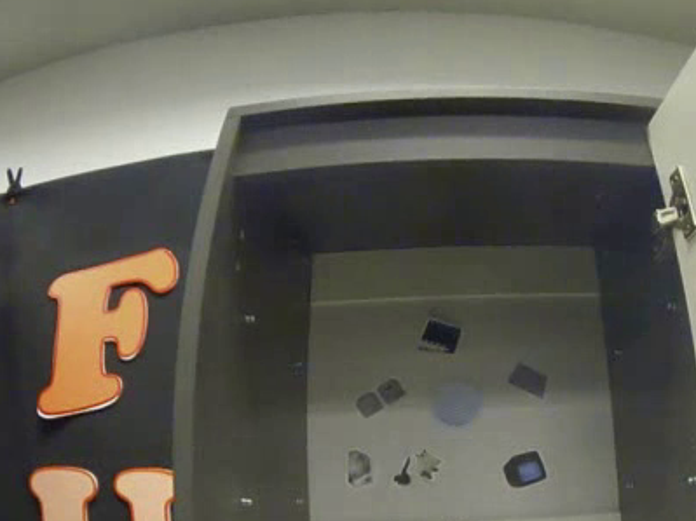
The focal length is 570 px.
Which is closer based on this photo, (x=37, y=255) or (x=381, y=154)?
(x=381, y=154)

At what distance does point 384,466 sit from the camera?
0.589 m

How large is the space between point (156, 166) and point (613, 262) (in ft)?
3.021

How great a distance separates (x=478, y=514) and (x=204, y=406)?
35.3cm

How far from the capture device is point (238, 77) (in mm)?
1699

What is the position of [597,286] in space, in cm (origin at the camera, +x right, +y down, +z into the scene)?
(31.3, 2.8, 65.9)

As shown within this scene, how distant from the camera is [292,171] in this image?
1.637 feet

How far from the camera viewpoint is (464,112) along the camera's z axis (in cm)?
49.6

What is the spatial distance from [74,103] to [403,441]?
72.68 inches

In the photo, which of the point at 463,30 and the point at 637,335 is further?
the point at 463,30

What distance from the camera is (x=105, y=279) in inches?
39.27

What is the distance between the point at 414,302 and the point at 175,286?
1.532 feet

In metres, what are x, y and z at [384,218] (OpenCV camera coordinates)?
(0.039, -0.054, 0.625)

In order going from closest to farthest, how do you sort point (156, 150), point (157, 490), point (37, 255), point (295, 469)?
point (295, 469)
point (157, 490)
point (37, 255)
point (156, 150)

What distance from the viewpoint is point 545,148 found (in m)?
0.467

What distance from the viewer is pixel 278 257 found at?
0.593m

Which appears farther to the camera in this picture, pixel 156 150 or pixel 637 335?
pixel 156 150

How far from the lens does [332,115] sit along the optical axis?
0.514 m

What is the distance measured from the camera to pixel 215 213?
434mm

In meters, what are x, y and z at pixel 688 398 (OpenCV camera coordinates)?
(0.270, 0.114, 0.372)

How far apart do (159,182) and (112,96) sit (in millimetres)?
929

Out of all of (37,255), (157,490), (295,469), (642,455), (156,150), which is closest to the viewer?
(642,455)

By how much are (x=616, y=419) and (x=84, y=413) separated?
0.830 metres
